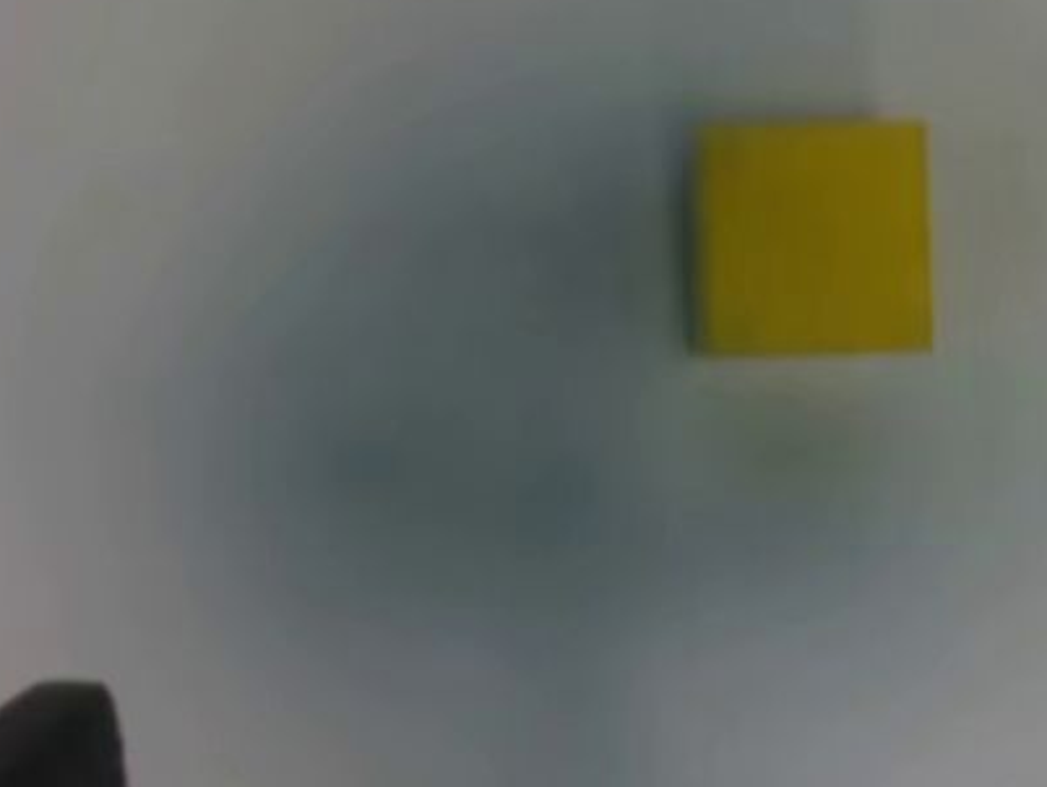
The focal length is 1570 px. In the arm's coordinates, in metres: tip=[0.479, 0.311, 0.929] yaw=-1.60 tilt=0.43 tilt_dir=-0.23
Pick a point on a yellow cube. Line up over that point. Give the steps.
Yellow cube: pixel (813, 207)
Where the gripper would land: (627, 515)
Offset right in the picture ≈ 0.031 m
Offset up in the picture ≈ 0.056 m
Picture right, in the arm's axes = (cos(yaw), sin(yaw)) = (cos(-1.60), sin(-1.60)) = (-0.029, -1.000)
Picture up, in the arm's axes = (-sin(yaw), cos(yaw)) = (1.000, -0.029)
Move = offset right × picture right + offset up × picture up = 0.031 × (-0.029, -1.000) + 0.056 × (1.000, -0.029) = (0.055, -0.033) m
Goal = tip + move = (0.479, 0.311) + (0.055, -0.033) = (0.534, 0.278) m
Length of the move = √(0.055² + (-0.033)²) = 0.064 m
Lined up before moving (within 0.02 m)? 0.064 ≥ 0.02, so no
